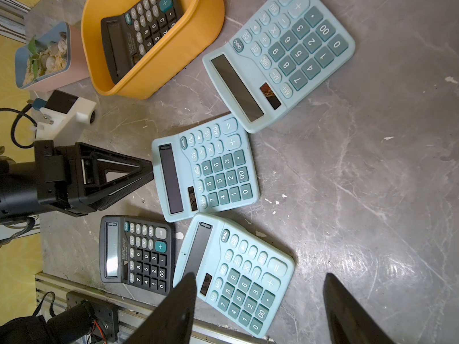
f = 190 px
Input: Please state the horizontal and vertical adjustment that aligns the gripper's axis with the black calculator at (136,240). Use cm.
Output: Left: 21.3 centimetres and down: 17.1 centimetres.
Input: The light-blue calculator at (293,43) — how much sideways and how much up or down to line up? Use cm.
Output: Right: 4.6 centimetres and up: 11.3 centimetres.
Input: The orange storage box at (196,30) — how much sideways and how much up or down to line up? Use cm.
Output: Left: 8.0 centimetres and up: 13.2 centimetres.
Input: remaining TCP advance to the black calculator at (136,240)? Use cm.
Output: 19.8 centimetres.
